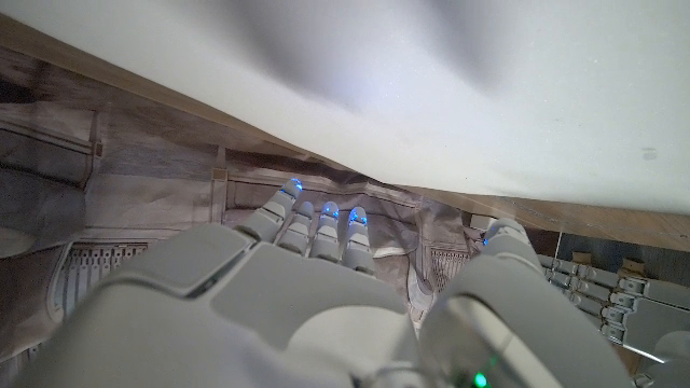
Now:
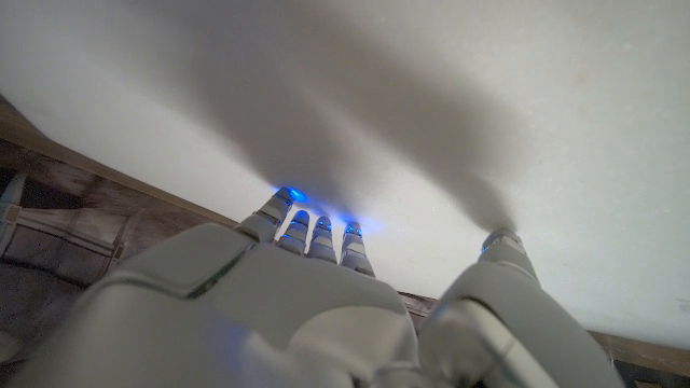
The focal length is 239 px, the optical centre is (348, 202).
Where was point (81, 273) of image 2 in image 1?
[65, 172]
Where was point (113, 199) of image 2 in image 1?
[71, 91]
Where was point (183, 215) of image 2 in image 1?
[159, 109]
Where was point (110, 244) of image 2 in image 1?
[86, 141]
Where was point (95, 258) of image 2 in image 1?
[75, 156]
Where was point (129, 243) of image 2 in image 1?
[107, 140]
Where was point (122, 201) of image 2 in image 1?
[82, 93]
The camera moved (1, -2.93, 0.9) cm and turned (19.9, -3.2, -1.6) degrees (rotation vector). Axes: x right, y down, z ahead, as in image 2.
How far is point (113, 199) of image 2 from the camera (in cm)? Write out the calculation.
In image 1: (71, 91)
Lens distortion: small, but non-square pixels can throw off triangulation
Estimated depth ≈ 46.8 cm
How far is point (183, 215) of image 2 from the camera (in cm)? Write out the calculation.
In image 1: (159, 109)
Lens distortion: small, but non-square pixels can throw off triangulation
Estimated depth ≈ 49.7 cm
